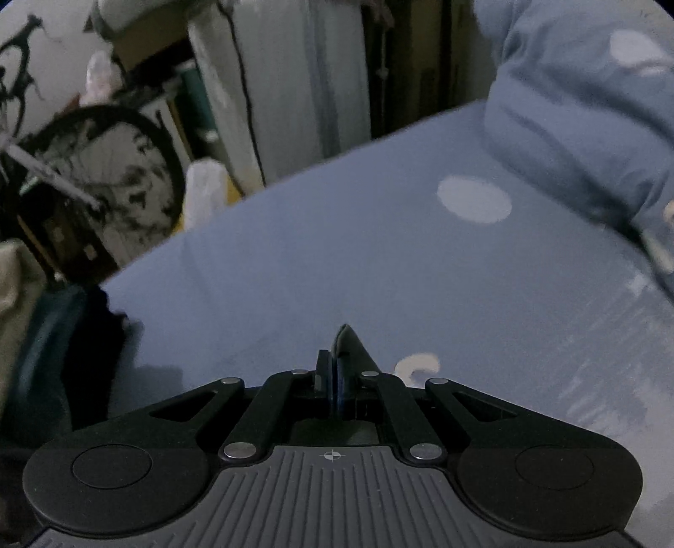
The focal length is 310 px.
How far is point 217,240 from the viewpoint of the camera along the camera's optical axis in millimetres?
336

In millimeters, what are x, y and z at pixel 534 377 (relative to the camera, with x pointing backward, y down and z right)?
(-198, 72, 152)

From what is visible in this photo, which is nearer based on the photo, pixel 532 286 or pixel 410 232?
pixel 532 286

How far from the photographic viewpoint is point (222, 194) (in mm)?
724

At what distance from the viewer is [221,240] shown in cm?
33.5

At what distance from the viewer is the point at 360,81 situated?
0.586m

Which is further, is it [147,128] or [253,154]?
[147,128]

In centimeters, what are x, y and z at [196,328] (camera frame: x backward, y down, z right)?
(-26.5, 4.2, -12.2)

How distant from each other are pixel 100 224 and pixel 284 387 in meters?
1.030

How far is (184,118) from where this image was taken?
2.955 ft

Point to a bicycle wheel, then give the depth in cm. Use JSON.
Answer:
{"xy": [110, 177], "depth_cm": 77.9}

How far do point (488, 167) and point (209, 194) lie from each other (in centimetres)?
61.5

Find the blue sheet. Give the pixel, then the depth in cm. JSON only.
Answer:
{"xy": [379, 261], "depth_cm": 28.7}

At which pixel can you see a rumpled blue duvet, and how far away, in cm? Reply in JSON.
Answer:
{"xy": [581, 110], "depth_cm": 24.6}

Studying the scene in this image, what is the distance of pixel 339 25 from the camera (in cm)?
46.7

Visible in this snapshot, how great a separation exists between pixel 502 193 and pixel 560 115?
13.3 cm

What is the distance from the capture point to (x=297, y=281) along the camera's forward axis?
285 millimetres

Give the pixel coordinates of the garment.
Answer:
(348, 342)

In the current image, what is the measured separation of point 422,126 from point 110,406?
55.6 cm

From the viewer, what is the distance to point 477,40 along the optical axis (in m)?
0.552

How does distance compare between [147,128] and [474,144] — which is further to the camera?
[147,128]
